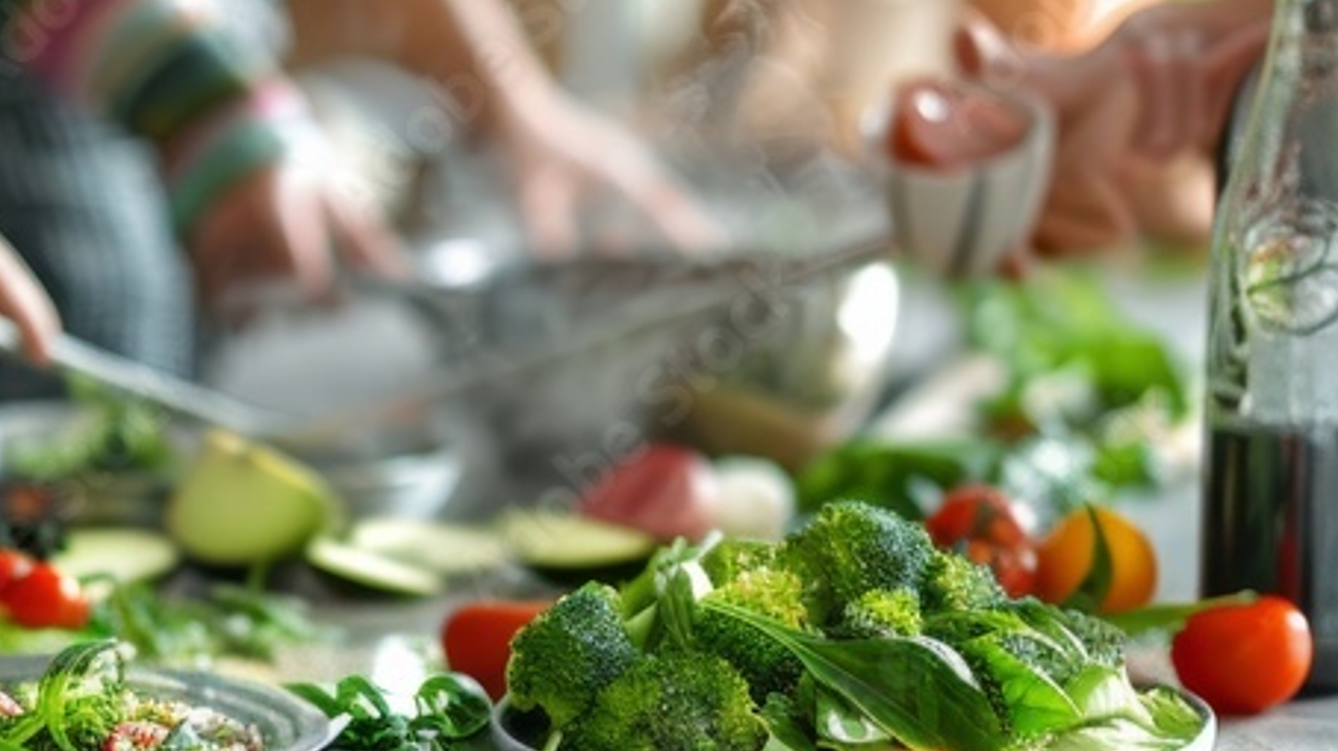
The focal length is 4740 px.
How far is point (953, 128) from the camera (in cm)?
195.9
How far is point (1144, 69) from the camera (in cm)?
194.6
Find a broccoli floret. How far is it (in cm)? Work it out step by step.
Location: (676, 723)
Opposite edges: (579, 725), (767, 731)
Apparent size = √((767 − 579)² + (731 − 725)²) = 188 px
True size ≈ 6.0 cm
Distance from the camera = focal length × true size ÷ apparent size = 4740 × 6.0 ÷ 188 = 151.3 cm
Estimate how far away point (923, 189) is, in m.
1.953
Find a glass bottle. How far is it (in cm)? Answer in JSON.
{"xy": [1315, 319], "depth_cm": 164.5}
